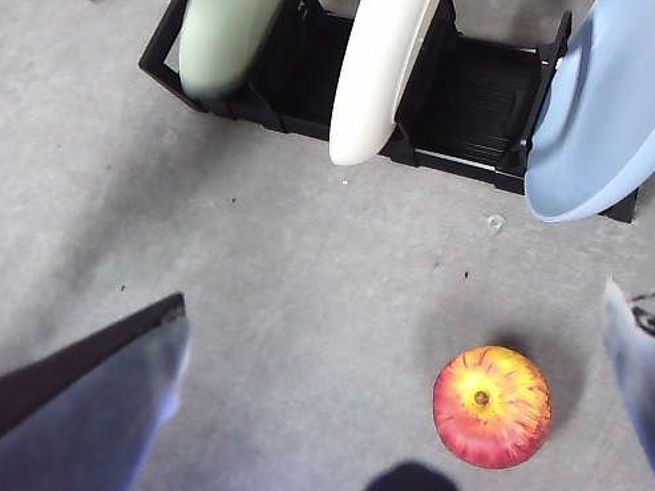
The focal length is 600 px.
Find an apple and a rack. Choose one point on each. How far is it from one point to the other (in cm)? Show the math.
Apple: pixel (493, 406), depth ≈ 34.8 cm
Rack: pixel (459, 104), depth ≈ 48.4 cm
Offset across the image ≈ 19.6 cm
Depth offset = 48.4 - 34.8 = 13.6 cm
Distance = sqrt(offset across the image^2 + depth offset^2) = sqrt(19.6^2 + 13.6^2) = 23.9 cm
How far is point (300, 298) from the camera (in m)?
0.470
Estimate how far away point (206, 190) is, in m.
0.532
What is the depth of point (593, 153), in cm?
38.5
